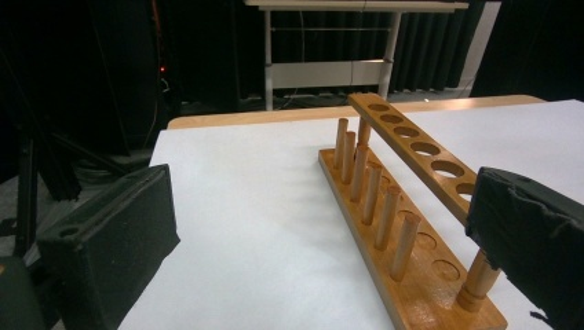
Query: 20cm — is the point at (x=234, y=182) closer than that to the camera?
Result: No.
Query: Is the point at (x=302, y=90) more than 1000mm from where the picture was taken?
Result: Yes.
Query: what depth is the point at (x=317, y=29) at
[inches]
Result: 77.5in.
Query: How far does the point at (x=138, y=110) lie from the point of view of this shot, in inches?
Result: 53.4in.
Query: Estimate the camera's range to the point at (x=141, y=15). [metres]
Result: 1.171m.
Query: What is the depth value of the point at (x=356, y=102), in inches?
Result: 13.0in.
